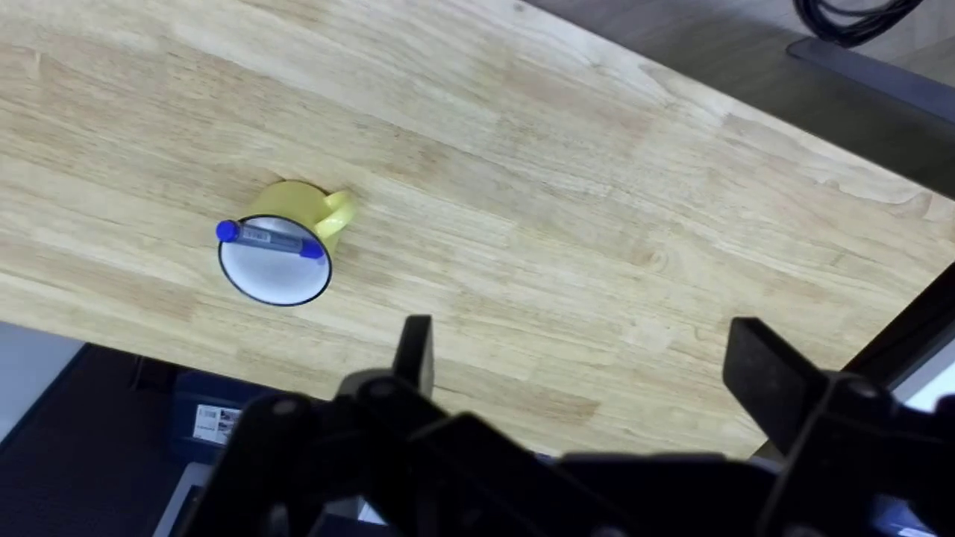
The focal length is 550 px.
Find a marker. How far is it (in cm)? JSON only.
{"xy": [233, 232], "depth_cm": 43.6}
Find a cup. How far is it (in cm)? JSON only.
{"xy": [280, 278], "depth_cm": 49.2}
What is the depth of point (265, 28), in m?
0.457
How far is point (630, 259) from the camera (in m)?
0.596
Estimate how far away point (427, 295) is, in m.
0.614
